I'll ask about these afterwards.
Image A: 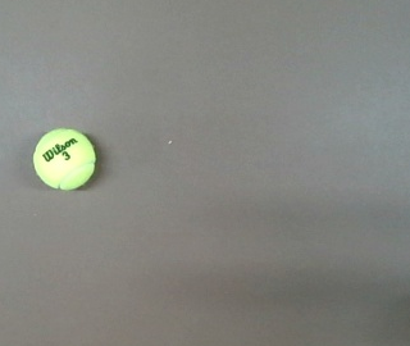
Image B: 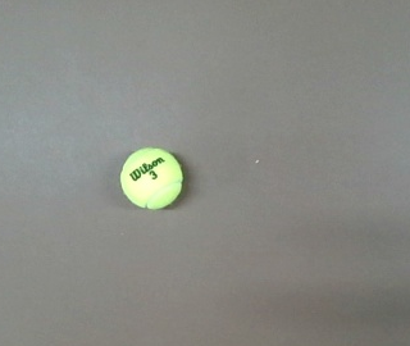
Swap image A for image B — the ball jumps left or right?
right

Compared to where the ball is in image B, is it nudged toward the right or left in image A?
left

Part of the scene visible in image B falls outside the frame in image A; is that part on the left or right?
left

